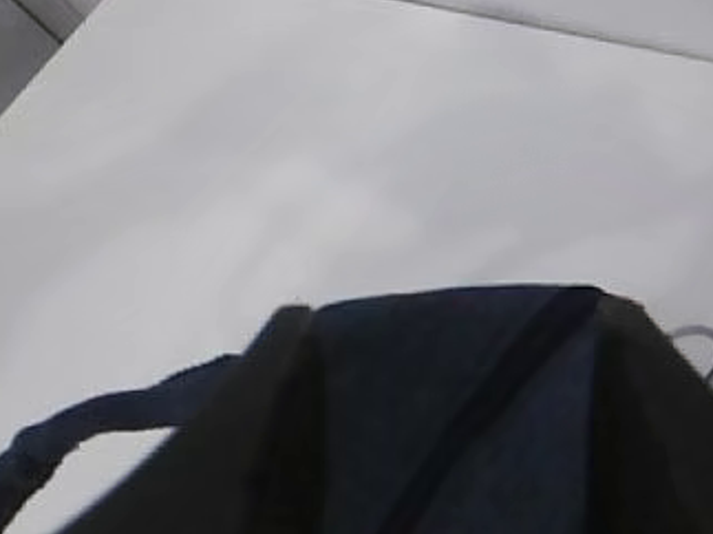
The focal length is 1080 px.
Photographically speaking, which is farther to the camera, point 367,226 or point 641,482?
point 367,226

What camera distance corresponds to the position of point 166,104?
2.279 feet

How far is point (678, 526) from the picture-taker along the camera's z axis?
7.9cm

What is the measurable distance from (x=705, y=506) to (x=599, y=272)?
38.2cm

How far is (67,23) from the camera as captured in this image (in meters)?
1.143

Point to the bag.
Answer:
(453, 479)

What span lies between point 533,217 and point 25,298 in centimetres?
32.1

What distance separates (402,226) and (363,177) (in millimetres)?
47

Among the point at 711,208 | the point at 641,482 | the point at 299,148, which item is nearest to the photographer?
the point at 641,482

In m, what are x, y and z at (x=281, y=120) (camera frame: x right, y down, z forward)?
(-0.043, -0.084, 0.624)

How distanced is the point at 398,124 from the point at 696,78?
6.34 inches

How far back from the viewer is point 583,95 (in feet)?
1.670

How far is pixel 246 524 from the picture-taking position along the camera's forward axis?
82 millimetres

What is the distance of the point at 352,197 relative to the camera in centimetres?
55.6

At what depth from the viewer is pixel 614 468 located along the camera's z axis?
0.328 ft

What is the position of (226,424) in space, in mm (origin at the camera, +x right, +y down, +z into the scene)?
(-11, 13, 93)

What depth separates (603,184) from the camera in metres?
0.475

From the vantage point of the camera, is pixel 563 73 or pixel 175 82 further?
pixel 175 82
